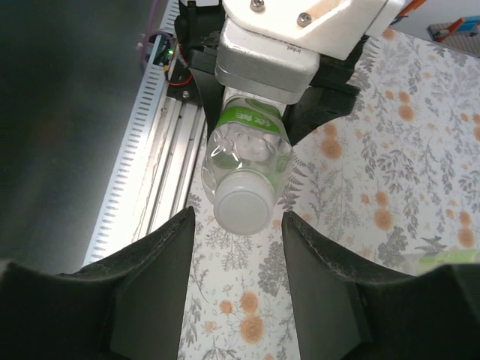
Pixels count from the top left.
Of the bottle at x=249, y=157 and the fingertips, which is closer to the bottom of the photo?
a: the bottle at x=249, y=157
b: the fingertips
b
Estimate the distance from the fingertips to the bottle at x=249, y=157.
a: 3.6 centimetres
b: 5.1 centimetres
b
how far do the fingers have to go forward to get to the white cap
0.7 centimetres
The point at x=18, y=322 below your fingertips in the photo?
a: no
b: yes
b
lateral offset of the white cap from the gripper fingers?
Right by 0.3 centimetres
